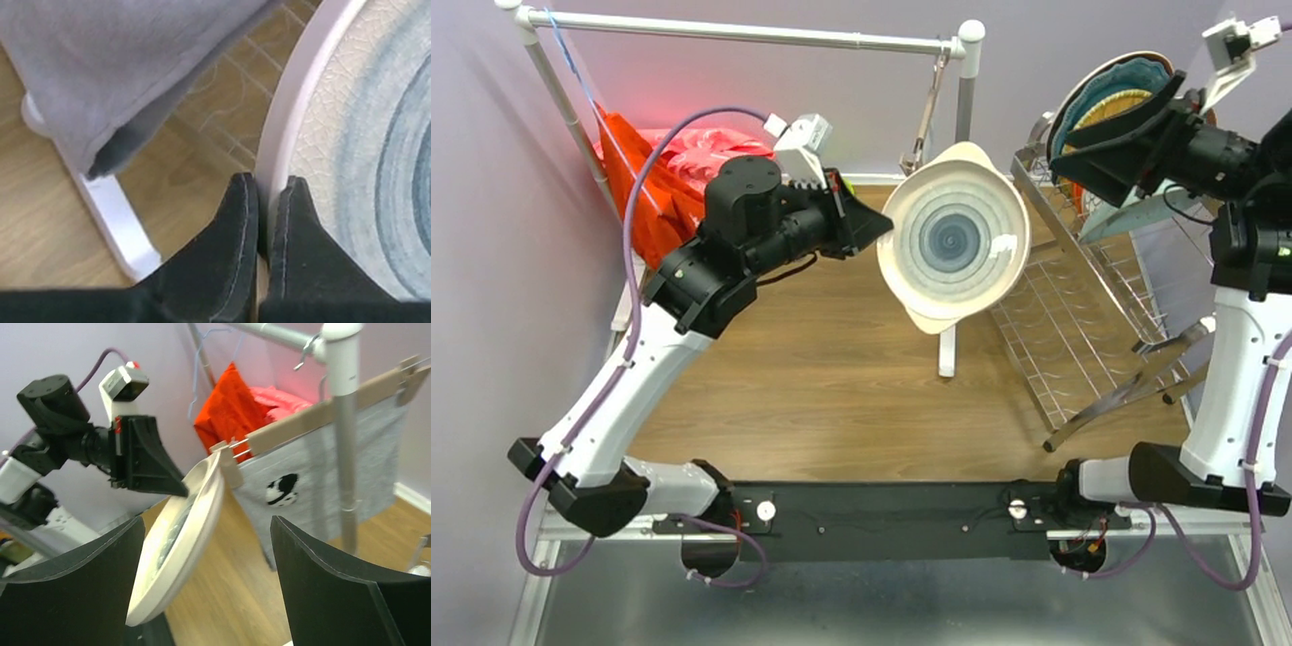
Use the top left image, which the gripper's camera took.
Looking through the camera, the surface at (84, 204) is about 57 cm away.
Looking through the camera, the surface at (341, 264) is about 9 cm away.
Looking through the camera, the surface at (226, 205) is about 12 cm away.
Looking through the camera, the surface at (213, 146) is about 64 cm away.
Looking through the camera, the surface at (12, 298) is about 4 cm away.
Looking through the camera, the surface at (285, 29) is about 73 cm away.
